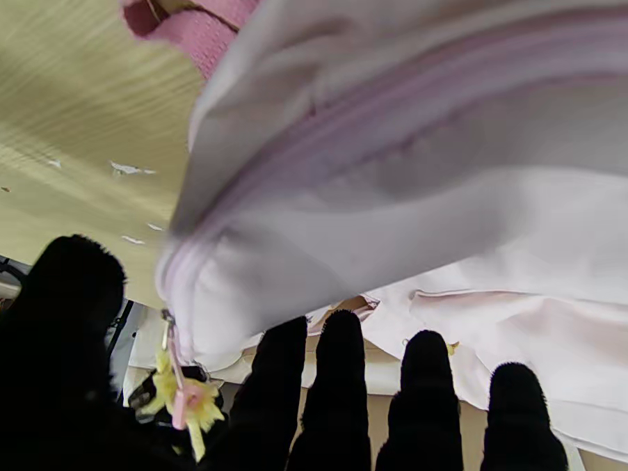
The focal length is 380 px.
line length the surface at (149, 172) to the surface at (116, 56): 11.3 centimetres.
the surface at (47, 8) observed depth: 16.3 centimetres.
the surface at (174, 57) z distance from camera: 17.1 centimetres.
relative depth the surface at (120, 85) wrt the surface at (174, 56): 2.8 centimetres.
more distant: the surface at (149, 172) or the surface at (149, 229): The surface at (149, 229).
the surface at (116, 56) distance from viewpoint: 17.9 centimetres.
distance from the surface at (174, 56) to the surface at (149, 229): 27.4 centimetres.
